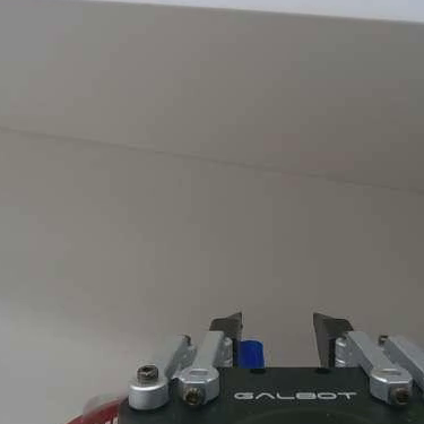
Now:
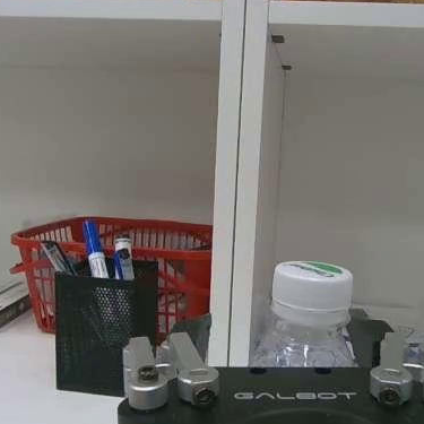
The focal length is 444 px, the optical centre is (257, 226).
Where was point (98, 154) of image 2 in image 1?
[215, 292]
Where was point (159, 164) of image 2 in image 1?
[310, 325]
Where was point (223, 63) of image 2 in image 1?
out of view
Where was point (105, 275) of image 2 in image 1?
out of view
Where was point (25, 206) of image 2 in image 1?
[82, 350]
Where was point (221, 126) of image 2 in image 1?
out of view
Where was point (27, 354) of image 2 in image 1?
out of view
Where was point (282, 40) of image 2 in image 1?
out of view
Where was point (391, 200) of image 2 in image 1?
out of view
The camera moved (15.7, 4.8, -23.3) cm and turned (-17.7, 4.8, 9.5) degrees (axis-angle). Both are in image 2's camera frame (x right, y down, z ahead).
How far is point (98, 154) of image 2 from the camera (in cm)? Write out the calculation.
Match in image 1: (215, 292)
Lens distortion: small
Corrected for the turn = (215, 292) rotated by (17.7, -4.8, -9.5) degrees = (177, 164)
Parallax in x = 177 − 98 = 79 px
Pixels from centre = 177 − 257 = -80 px
Depth = (focal length × move right − pixels from centre × move ahead) / parallax = (444 × 15.7 − (-80) × (-23.3)) / 79 = (6970.8 − 1864) / 79 = 5106.8 / 79 = 64.6 cm
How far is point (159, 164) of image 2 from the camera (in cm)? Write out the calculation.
Match in image 1: (310, 325)
Lens distortion: small
Corrected for the turn = (310, 325) rotated by (17.7, -4.8, -9.5) degrees = (276, 180)
Parallax in x = 276 − 159 = 117 px
Pixels from centre = 276 − 257 = 19 px
Depth = (focal length × move right − pixels from centre × move ahead) / parallax = (444 × 15.7 − 19 × (-23.3)) / 117 = (6970.8 − (-442.7)) / 117 = 7413.5 / 117 = 63.4 cm
